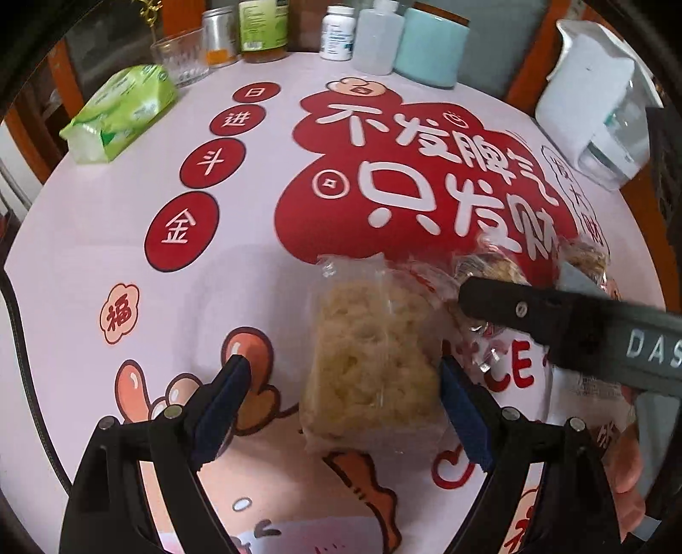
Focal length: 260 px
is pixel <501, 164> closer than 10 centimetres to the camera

no

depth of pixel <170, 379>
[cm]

11.1 centimetres

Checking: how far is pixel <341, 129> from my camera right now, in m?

0.204 metres

